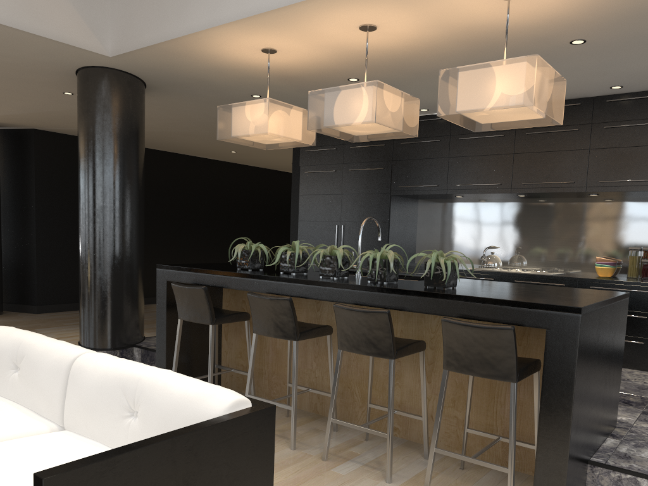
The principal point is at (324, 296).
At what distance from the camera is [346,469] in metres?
3.24

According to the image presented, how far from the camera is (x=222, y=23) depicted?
3.78 m

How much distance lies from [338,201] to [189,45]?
10.4 ft

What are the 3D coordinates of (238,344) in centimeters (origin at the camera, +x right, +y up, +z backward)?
(-72, -40, -470)

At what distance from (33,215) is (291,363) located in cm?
592

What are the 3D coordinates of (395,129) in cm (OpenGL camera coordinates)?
(46, 108, -362)

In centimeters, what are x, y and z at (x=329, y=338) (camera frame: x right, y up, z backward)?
(4, -28, -377)

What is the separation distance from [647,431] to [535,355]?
3.12ft

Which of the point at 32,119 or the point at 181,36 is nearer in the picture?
the point at 181,36

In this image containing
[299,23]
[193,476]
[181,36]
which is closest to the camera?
[193,476]

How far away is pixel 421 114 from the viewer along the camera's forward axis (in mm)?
6293

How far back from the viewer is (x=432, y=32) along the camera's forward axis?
3781 mm

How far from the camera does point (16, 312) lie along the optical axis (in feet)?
28.0

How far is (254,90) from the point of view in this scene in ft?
18.1

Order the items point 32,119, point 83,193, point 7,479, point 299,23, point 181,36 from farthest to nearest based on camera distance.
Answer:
point 32,119 > point 83,193 > point 181,36 > point 299,23 > point 7,479

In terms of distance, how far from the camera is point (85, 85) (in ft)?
16.2

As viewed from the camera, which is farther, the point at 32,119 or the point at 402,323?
the point at 32,119

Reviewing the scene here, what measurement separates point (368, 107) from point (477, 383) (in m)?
1.83

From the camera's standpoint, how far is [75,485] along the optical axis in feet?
4.53

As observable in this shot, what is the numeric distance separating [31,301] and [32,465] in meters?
7.37

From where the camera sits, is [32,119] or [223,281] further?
[32,119]

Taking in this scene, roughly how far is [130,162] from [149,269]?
5.02m

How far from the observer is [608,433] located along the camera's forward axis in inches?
130
